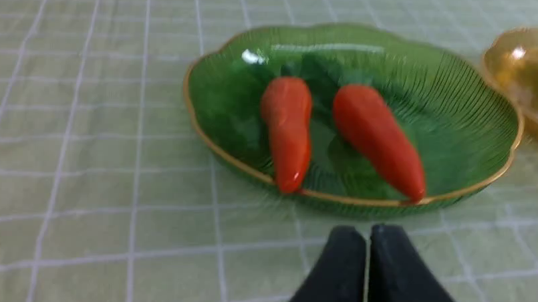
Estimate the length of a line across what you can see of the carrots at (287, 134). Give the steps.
Physical span: about 2.7 cm
Endpoints: (268, 134), (309, 134)
Span in pixels = 309 - 268 = 41 px
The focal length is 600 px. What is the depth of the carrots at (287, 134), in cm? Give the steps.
Distance from the camera = focal length * physical span / span in pixels = 600 * 2.7 / 41 = 39.5 cm
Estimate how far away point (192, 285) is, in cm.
32.7
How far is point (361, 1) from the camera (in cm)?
72.2
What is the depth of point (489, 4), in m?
0.773
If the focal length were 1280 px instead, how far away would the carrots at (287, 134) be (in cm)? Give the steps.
Distance from the camera = focal length * physical span / span in pixels = 1280 * 2.7 / 41 = 84.3 cm
